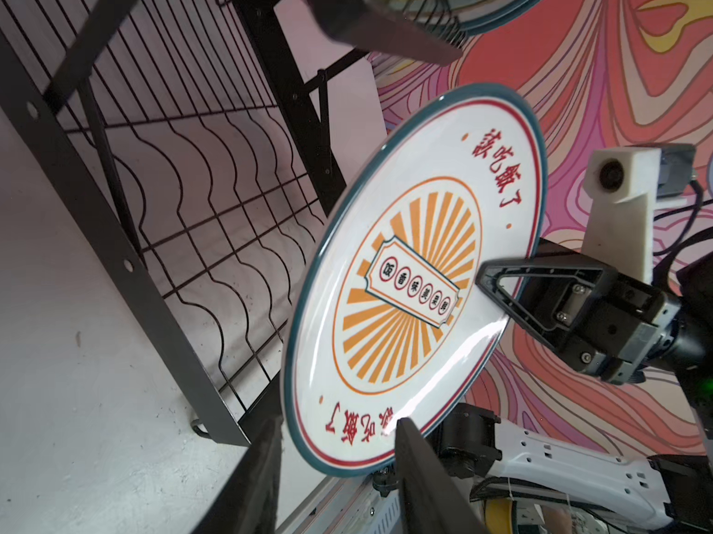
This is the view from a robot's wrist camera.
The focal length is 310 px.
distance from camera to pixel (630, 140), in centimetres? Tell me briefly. 60.0 cm.
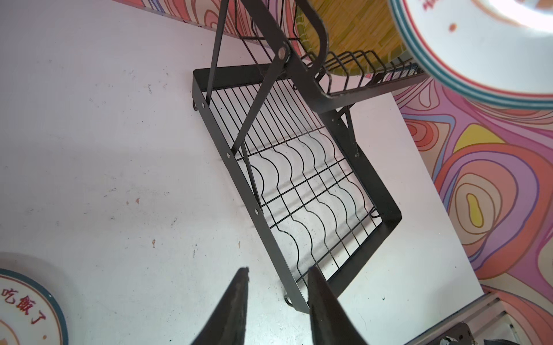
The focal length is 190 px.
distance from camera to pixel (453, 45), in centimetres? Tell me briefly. 9.5 cm.
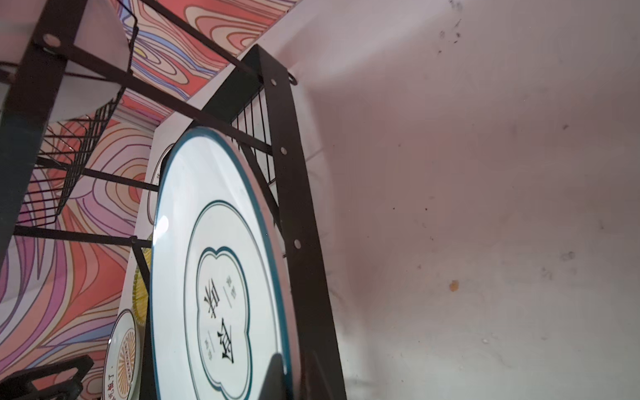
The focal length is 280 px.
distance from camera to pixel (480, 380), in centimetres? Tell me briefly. 18.5 cm.
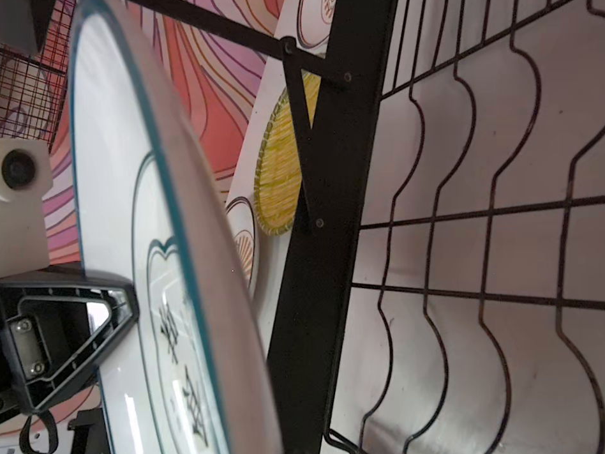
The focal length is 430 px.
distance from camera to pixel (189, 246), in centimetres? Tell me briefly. 6.4 cm.
